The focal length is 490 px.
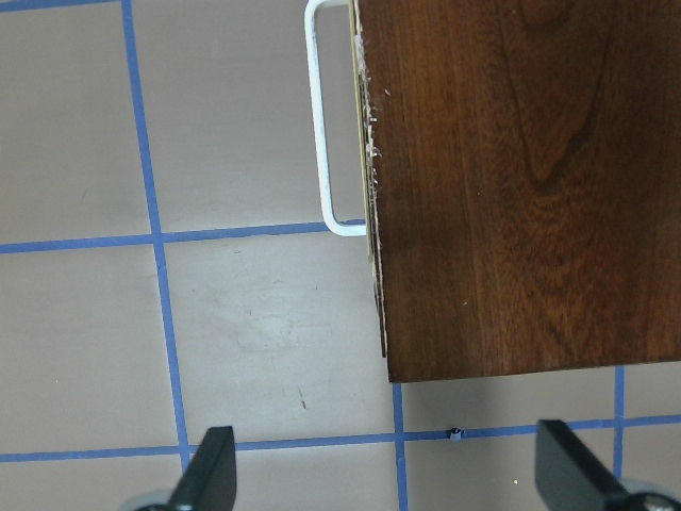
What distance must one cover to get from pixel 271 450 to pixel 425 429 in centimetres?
17.3

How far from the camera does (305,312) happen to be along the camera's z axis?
52.8 cm

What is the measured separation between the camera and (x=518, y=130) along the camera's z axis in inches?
11.35

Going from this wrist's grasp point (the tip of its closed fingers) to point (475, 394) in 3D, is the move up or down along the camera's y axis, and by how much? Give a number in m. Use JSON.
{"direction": "down", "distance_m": 0.092}

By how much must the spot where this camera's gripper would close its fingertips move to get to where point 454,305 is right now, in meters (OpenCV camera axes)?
(0.056, -0.028, 0.144)

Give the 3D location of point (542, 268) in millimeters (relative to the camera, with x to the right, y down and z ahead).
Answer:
(121, 7, 300)

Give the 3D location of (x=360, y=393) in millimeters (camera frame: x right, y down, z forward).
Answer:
(18, 149, 540)

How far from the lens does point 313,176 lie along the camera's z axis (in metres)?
0.505

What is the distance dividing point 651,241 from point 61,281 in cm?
54.0

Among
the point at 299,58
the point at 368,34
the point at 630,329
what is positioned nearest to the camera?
the point at 368,34

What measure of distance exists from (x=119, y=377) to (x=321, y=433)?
0.231 metres

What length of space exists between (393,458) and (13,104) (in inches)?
21.59

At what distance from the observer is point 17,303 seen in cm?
53.2

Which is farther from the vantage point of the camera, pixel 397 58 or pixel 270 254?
pixel 270 254

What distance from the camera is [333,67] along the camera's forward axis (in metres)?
0.489

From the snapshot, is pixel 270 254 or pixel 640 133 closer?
pixel 640 133

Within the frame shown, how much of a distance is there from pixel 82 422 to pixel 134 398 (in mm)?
67

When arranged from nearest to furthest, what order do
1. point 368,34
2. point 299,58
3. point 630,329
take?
1. point 368,34
2. point 630,329
3. point 299,58

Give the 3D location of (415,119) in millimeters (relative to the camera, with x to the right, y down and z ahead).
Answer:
(42, -80, 288)

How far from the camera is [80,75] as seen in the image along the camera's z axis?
19.48 inches

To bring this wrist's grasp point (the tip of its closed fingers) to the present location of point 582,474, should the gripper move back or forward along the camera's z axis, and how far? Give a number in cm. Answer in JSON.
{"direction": "back", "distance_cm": 4.4}

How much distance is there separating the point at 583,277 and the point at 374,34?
19.1cm

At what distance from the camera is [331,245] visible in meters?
0.516

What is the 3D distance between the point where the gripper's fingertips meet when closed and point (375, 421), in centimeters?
40.4

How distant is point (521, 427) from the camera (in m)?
0.544

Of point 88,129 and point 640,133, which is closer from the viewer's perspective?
point 640,133

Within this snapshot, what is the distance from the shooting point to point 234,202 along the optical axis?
1.675 ft
